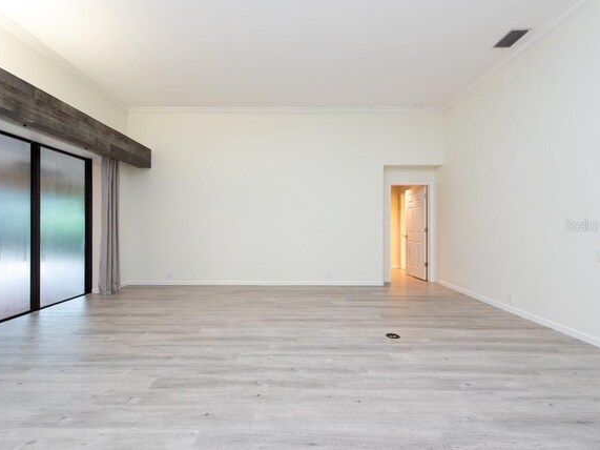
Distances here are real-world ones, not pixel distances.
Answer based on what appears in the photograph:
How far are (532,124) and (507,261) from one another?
1794 mm

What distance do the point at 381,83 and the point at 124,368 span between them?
5.08m

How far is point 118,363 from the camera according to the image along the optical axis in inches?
103

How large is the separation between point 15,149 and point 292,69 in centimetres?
382

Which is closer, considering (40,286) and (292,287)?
(40,286)

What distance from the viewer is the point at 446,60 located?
14.6 feet

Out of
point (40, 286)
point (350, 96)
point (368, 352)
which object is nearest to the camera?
point (368, 352)

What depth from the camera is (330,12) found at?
3.38 metres

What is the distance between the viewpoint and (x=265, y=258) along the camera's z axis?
619 centimetres

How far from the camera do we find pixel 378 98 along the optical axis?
5673 millimetres

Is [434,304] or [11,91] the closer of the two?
[11,91]

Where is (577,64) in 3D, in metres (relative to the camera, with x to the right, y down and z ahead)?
(2.88, -1.67, 3.36)

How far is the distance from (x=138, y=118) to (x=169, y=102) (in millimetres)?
863

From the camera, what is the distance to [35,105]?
3.30m

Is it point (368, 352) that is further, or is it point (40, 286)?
point (40, 286)

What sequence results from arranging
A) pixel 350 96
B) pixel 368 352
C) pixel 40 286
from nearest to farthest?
pixel 368 352 → pixel 40 286 → pixel 350 96

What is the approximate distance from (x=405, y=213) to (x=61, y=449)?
7.74 metres

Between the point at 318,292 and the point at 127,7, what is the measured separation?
466 cm

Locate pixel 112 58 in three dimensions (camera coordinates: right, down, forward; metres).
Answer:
(-2.55, -2.26, 4.20)

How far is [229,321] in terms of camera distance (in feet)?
12.6

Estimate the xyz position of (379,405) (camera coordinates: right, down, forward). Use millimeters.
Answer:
(511, 1159, 2041)

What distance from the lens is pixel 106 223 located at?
5.28 metres

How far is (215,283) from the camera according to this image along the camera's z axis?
612cm
